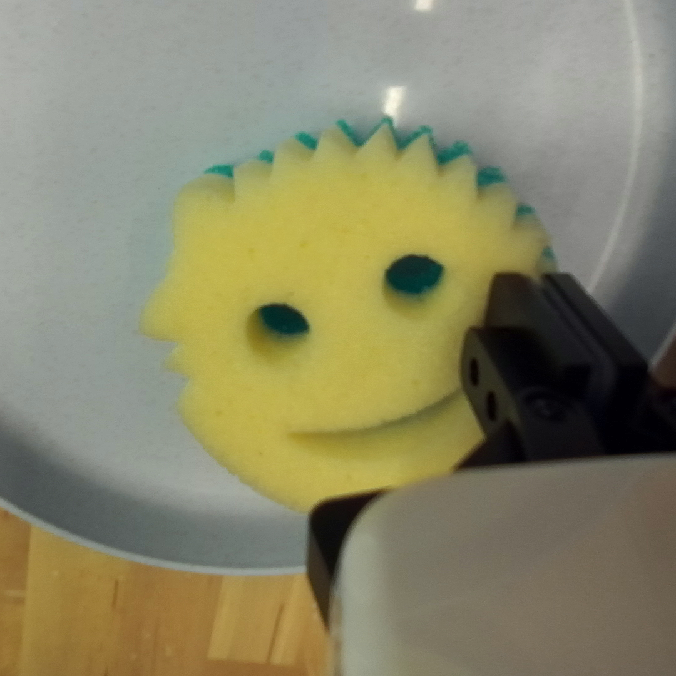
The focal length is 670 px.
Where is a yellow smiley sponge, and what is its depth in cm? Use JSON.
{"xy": [345, 238], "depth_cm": 15.2}
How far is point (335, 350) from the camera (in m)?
0.162
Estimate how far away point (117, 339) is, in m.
0.206
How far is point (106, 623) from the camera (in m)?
0.252
